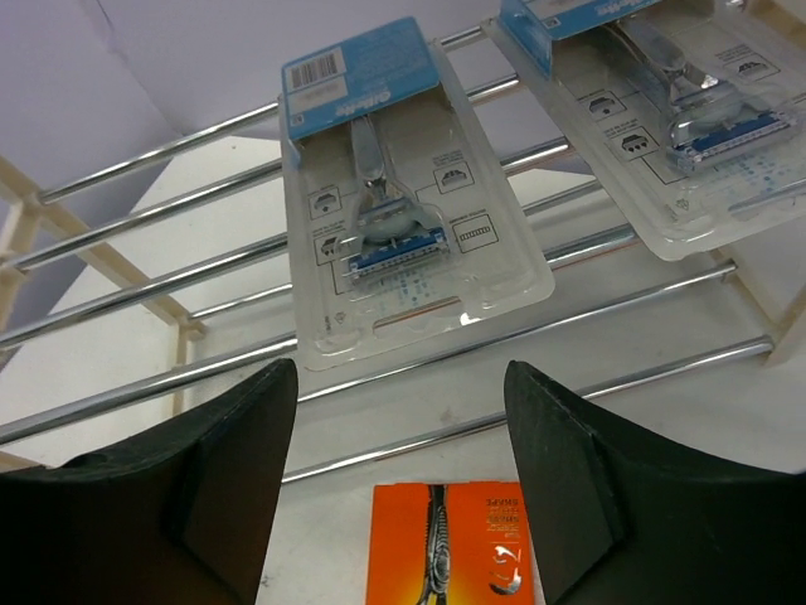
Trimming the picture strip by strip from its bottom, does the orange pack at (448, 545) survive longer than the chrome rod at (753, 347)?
no
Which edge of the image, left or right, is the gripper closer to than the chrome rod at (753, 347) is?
left
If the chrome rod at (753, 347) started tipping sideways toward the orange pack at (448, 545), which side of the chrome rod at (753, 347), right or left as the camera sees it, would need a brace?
left
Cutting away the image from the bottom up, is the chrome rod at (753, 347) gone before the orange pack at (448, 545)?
no
